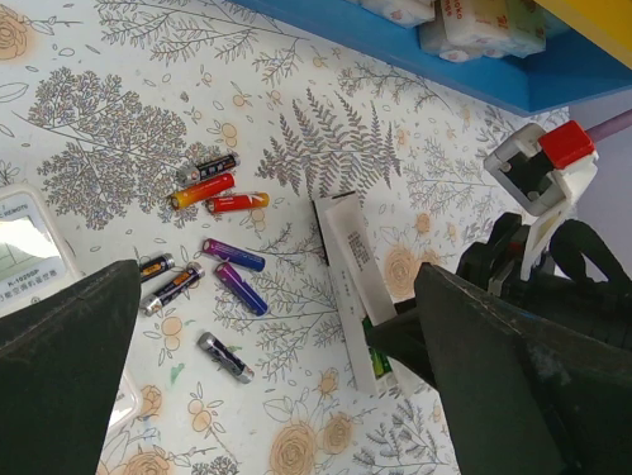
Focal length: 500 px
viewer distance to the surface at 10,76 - 0.24m
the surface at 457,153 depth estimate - 0.51m
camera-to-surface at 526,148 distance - 0.25m
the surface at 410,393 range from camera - 0.39m
